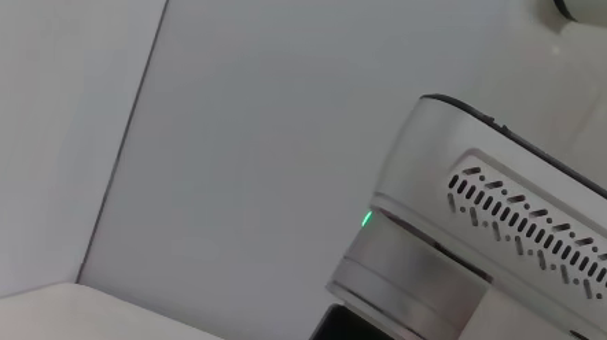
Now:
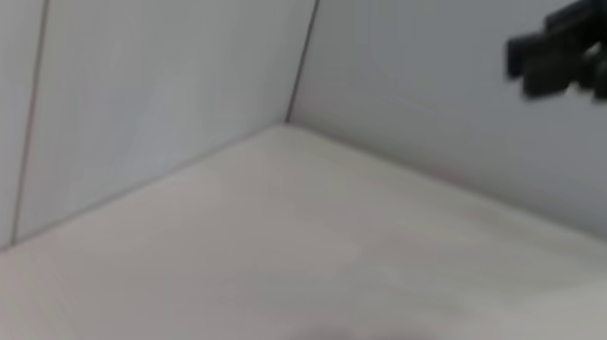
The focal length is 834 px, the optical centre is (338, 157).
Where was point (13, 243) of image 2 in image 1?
out of view
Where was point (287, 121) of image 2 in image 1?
[77, 281]
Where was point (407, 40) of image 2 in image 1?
[187, 212]
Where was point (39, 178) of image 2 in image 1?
out of view
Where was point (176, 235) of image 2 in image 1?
out of view
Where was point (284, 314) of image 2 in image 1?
out of view
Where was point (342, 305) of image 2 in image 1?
out of view
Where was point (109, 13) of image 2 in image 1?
out of view
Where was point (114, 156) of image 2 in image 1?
out of view
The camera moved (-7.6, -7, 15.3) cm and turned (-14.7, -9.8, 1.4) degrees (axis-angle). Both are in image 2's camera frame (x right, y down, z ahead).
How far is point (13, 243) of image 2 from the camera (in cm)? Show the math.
Match in image 1: out of view, so can't triangulate
Depth ~ 50.3 cm
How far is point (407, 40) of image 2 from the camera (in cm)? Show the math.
Match in image 1: (187, 212)
Lens distortion: small
With the camera's turn undone = (187, 212) rotated by (14.7, 9.8, -1.4) degrees = (330, -2)
Parallax in x = 330 - 407 = -77 px
Pixels from centre = 330 - 338 = -8 px
Depth = (focal length * move right - pixels from centre * move ahead) / parallax = (834 * (-7.6) - (-8) * 15.3) / (-77) = (-6338.4 - (-122.4)) / (-77) = -6216 / (-77) = 80.7 cm
